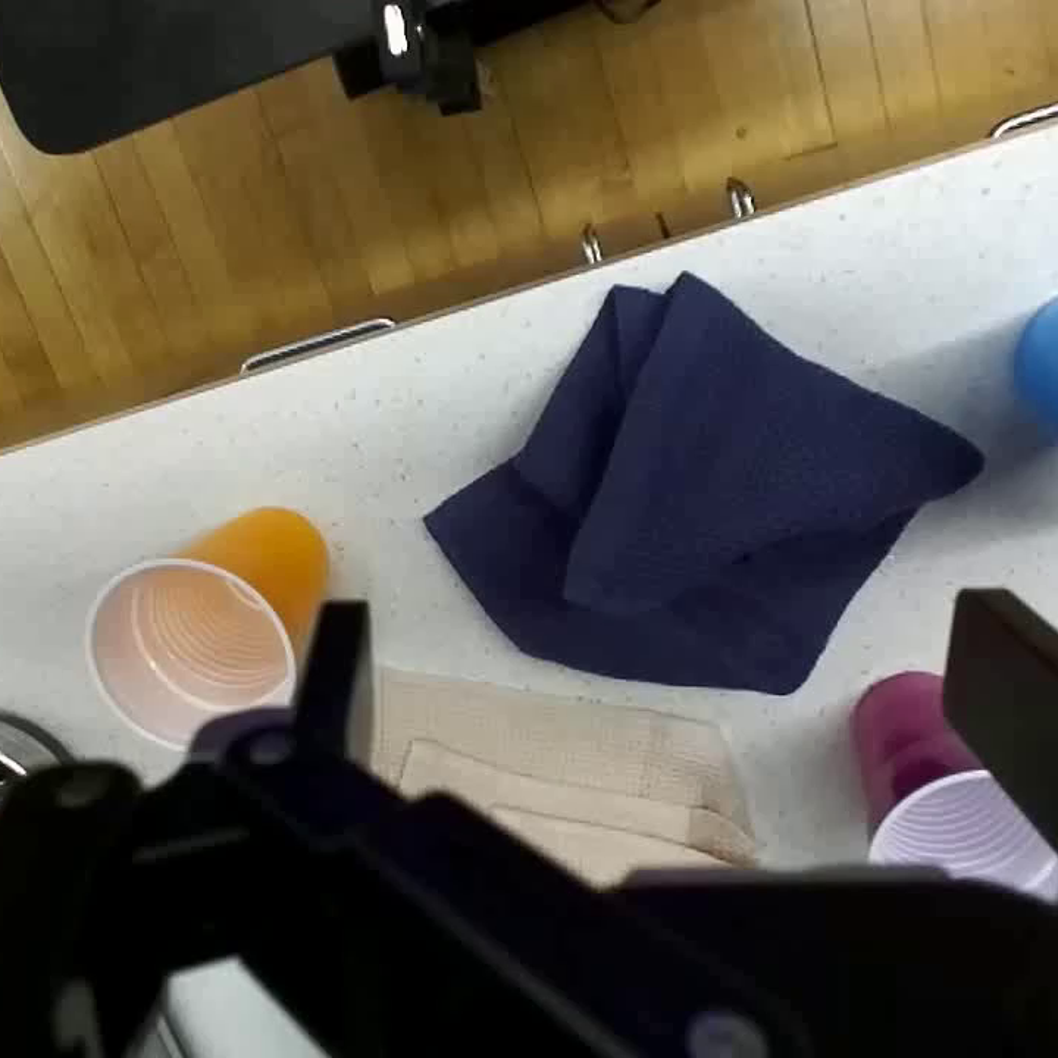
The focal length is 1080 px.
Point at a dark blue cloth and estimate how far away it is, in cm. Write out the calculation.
Position in the image: (728, 470)
Edge pixels: (563, 665), (811, 361)
Span in the image = √((811 − 563)² + (665 − 361)²) = 392 px
Real span ≈ 18.2 cm
Depth = focal length × real span / span in the image = 1080 × 18.2 / 392 = 50.1 cm
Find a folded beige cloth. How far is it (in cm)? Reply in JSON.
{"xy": [567, 751], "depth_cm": 56.5}
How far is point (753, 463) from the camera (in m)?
0.46
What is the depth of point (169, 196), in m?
1.36
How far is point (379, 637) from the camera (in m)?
0.57
